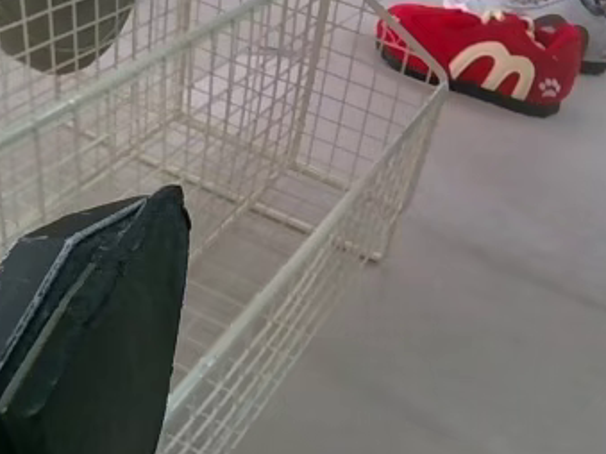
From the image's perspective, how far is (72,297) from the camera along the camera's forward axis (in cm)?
6.9

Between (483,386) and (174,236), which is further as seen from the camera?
(483,386)

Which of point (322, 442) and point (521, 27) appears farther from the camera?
point (521, 27)

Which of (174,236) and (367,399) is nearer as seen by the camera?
(174,236)

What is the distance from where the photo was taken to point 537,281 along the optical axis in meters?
0.375

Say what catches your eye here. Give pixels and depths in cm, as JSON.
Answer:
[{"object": "white shoe", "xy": [562, 8], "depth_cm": 60.4}]

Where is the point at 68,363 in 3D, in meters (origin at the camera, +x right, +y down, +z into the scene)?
(-0.020, 0.012, 0.063)

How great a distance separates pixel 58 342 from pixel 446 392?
265 millimetres

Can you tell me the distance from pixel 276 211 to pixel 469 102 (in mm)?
220

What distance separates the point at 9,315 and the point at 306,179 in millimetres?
352

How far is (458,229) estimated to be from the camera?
15.77 inches

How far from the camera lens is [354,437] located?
0.286 meters

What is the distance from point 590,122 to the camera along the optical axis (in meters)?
0.534

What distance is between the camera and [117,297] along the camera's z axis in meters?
0.073

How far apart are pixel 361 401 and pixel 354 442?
20 millimetres

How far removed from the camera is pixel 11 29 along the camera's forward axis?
0.289 meters

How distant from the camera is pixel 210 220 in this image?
38.1 centimetres

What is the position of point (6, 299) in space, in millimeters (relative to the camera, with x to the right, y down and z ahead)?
(-27, 7, 68)
